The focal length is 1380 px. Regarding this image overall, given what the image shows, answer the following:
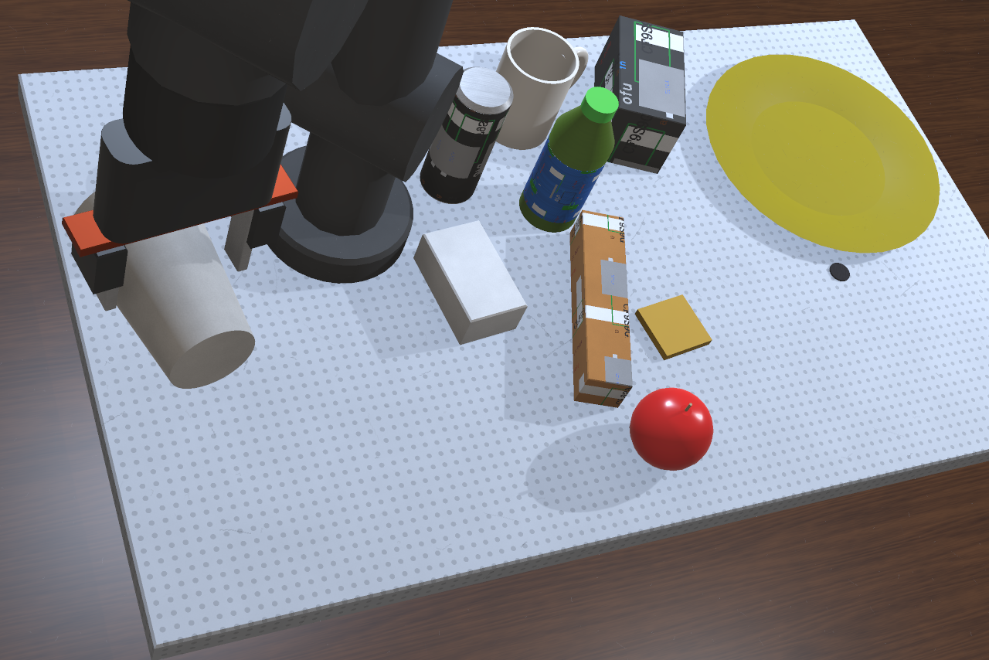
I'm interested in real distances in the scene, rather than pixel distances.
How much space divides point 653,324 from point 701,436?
150 millimetres

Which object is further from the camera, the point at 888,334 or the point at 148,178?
the point at 888,334

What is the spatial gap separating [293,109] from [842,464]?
0.58 metres

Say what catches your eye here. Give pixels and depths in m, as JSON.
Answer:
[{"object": "mug", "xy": [533, 93], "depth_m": 1.270}, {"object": "tile", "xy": [673, 327], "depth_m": 1.258}]

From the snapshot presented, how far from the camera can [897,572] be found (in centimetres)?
230.0

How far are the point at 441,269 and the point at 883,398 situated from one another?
44.0cm

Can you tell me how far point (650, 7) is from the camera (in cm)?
290.7

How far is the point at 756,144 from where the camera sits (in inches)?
56.17

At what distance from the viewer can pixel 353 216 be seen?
1.16 meters

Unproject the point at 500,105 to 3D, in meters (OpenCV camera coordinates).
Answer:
(0.005, -0.191, 1.172)

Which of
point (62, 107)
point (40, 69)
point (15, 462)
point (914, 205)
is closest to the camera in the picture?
point (62, 107)

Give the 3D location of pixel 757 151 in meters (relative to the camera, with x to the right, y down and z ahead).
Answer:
(0.271, -0.184, 1.421)

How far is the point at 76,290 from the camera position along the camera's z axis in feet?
3.66

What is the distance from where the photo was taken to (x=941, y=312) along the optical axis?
137.5cm

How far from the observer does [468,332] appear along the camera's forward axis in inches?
46.30

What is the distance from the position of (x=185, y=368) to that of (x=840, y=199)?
860 mm

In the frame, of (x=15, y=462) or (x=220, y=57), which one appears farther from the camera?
(x=15, y=462)

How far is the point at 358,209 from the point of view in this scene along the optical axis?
1149 millimetres
